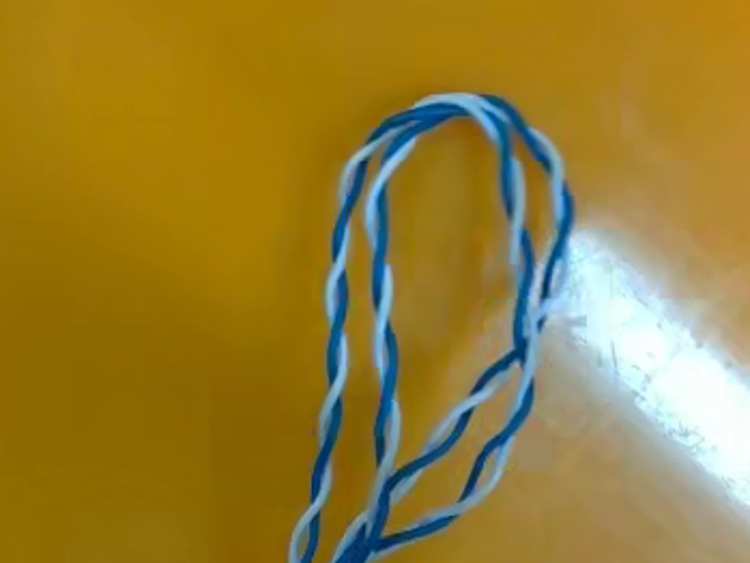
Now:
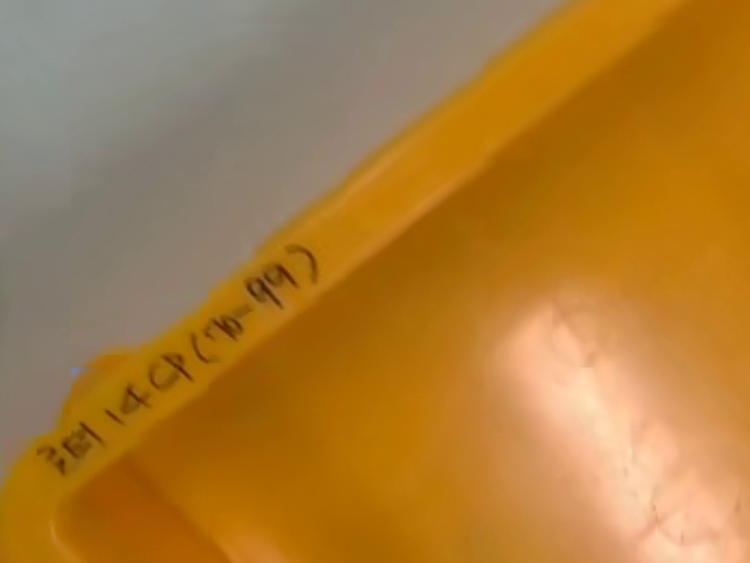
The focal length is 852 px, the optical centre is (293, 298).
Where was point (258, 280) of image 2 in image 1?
out of view
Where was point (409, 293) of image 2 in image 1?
out of view
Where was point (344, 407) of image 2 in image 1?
out of view
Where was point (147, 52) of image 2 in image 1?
out of view
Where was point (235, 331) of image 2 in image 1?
out of view
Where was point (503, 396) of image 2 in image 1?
out of view
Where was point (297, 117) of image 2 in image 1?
out of view
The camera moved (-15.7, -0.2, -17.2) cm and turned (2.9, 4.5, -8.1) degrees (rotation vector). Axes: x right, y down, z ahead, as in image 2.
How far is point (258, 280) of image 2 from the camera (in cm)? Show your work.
In image 1: out of view, so can't triangulate
Depth by eye ≈ 19.2 cm
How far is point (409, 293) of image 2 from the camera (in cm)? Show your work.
In image 1: out of view, so can't triangulate
Depth by eye ≈ 26.5 cm
